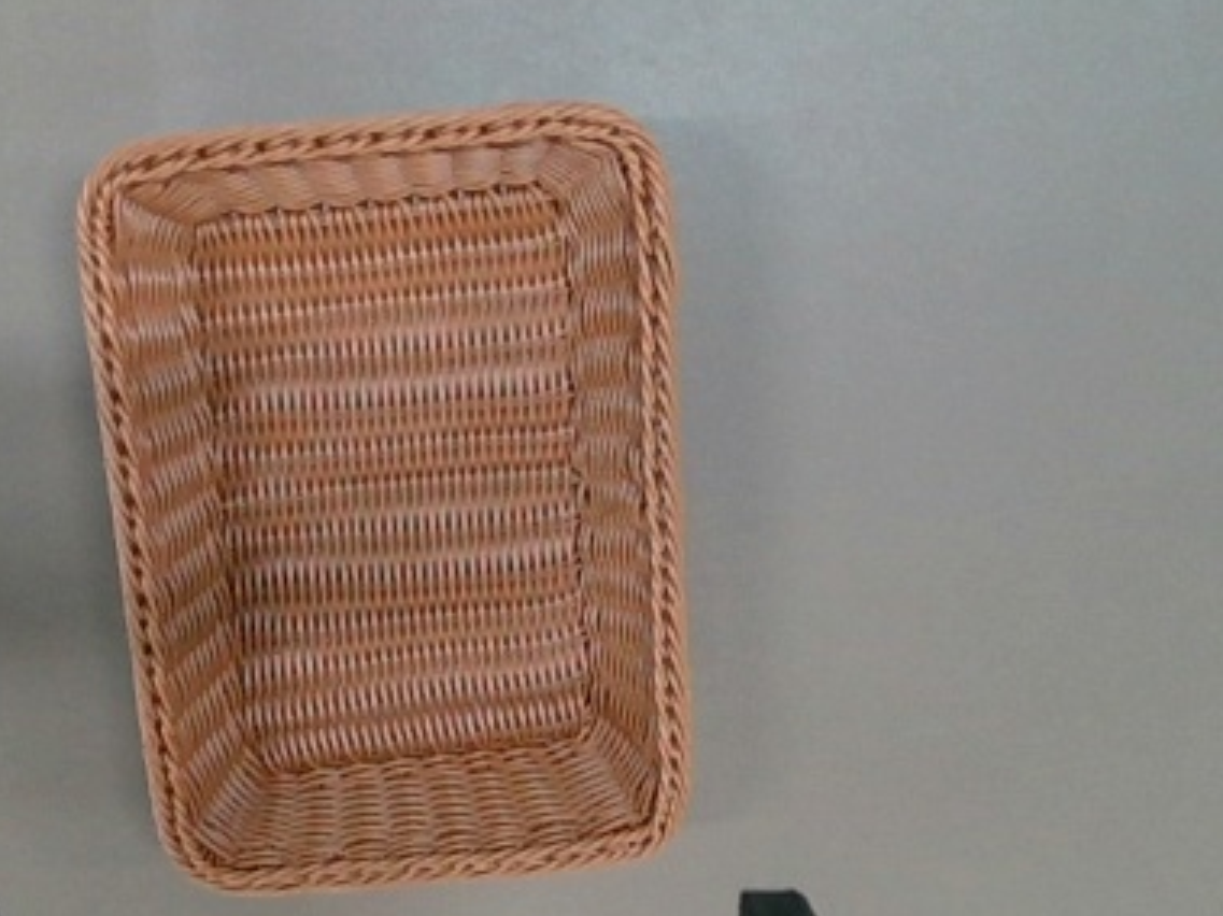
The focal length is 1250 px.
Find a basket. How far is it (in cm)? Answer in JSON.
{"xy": [379, 343], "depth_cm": 57.7}
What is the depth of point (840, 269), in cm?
57.9
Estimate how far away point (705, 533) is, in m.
0.605
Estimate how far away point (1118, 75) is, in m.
0.560
